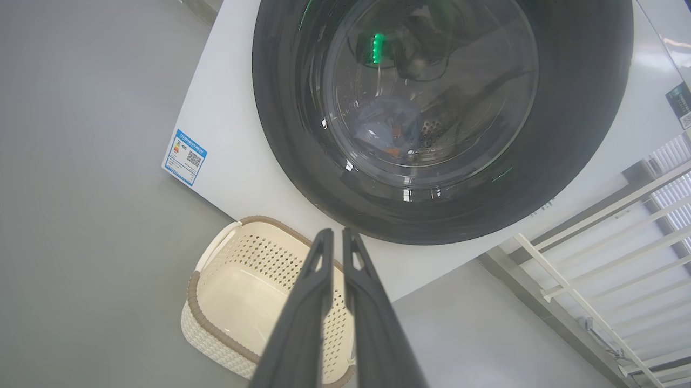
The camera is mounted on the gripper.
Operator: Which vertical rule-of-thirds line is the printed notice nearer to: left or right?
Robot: left
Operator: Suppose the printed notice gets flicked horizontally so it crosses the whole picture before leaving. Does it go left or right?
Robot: right
